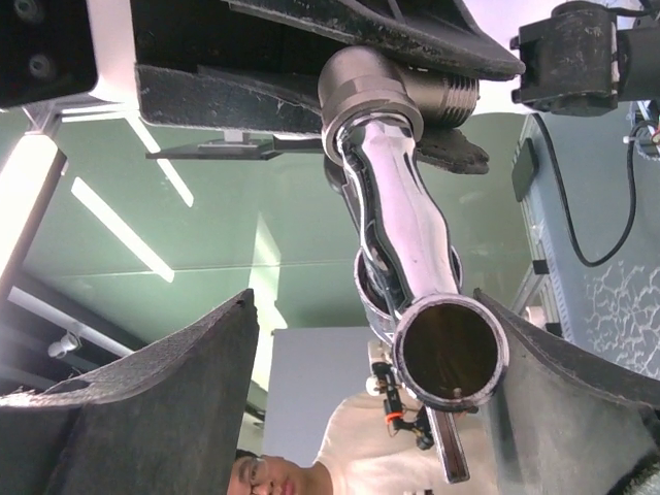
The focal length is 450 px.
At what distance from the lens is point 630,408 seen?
54mm

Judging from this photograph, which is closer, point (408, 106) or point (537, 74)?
point (408, 106)

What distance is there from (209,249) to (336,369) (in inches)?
30.45

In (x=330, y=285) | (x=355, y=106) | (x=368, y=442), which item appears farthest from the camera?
(x=330, y=285)

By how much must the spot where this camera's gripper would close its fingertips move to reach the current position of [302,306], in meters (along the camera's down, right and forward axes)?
(0.265, -0.136, 1.988)

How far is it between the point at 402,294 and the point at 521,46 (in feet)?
1.235

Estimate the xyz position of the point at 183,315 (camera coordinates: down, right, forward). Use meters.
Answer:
(0.346, -0.745, 2.342)

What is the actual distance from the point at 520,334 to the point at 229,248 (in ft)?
5.773

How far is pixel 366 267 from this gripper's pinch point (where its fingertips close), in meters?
0.049

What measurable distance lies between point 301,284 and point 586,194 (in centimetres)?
147.3

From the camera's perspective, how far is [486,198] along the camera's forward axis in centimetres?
154.2

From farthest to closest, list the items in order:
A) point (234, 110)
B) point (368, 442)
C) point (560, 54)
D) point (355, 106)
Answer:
point (368, 442) → point (560, 54) → point (234, 110) → point (355, 106)

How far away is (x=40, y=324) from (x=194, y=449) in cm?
247.2

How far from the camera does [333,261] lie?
182.5 cm

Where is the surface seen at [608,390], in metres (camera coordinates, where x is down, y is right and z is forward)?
(0.023, 0.044, 0.066)

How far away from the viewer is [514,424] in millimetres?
97

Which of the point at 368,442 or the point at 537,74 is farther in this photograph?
the point at 368,442

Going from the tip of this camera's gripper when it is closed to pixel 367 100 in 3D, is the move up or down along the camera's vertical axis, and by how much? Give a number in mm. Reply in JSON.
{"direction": "up", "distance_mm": 52}

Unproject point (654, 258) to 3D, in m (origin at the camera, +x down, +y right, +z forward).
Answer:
(0.012, 0.342, 0.438)

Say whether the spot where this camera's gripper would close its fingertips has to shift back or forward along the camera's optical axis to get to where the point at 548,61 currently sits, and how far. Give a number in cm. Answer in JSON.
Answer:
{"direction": "forward", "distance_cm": 21.2}

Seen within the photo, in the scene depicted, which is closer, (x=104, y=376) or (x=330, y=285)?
(x=104, y=376)

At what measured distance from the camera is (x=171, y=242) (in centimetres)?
179.7

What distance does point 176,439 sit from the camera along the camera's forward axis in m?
0.084

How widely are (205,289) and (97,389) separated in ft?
6.884

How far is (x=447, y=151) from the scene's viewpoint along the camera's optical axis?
12.7 centimetres

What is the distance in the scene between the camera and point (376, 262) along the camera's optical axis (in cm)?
9.5

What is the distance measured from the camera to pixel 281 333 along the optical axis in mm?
2199
